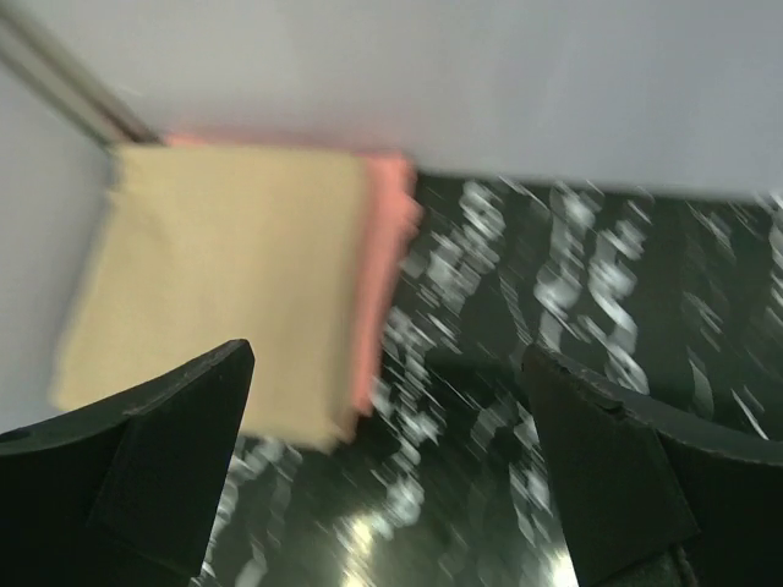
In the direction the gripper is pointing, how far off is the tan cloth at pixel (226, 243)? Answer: Approximately 19.7 centimeters.
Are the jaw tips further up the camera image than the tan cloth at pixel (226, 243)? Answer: No.
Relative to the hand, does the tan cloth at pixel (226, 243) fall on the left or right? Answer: Left.
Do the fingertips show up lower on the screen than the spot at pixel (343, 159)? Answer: Yes.
